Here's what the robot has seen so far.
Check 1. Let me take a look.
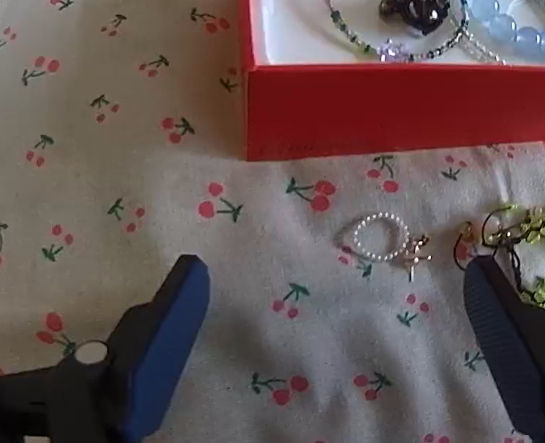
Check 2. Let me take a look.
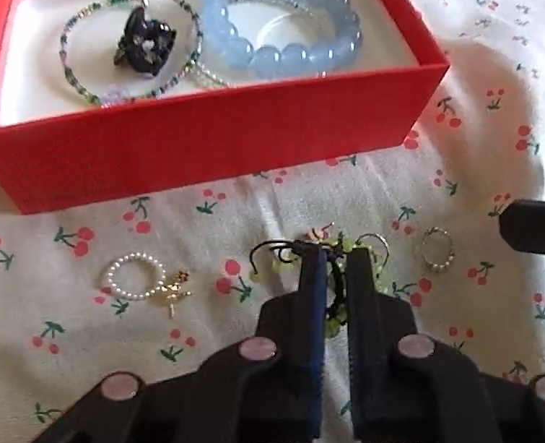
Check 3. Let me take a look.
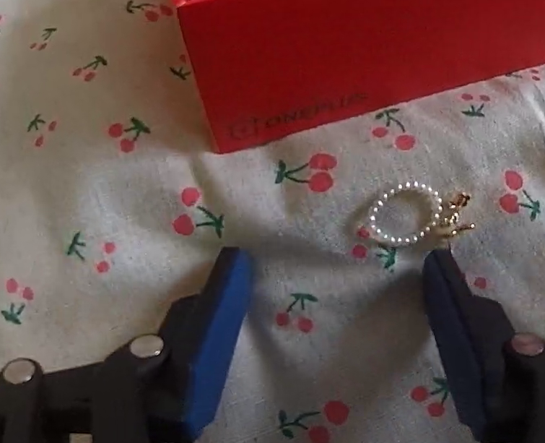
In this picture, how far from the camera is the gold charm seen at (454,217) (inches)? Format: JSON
{"answer_in": 4.7}
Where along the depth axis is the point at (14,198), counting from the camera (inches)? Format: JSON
{"answer_in": 4.8}
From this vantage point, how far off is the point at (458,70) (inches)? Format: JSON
{"answer_in": 4.8}
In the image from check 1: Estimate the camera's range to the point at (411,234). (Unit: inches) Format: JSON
{"answer_in": 6.3}
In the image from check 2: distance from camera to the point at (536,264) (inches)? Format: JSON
{"answer_in": 6.4}
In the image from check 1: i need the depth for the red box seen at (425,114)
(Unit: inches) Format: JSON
{"answer_in": 5.5}
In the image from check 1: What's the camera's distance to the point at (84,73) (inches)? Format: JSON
{"answer_in": 6.4}
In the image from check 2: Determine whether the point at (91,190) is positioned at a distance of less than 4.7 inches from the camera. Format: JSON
{"answer": false}
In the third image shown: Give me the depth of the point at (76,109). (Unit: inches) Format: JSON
{"answer_in": 5.0}
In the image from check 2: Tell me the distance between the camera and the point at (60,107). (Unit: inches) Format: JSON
{"answer_in": 5.8}
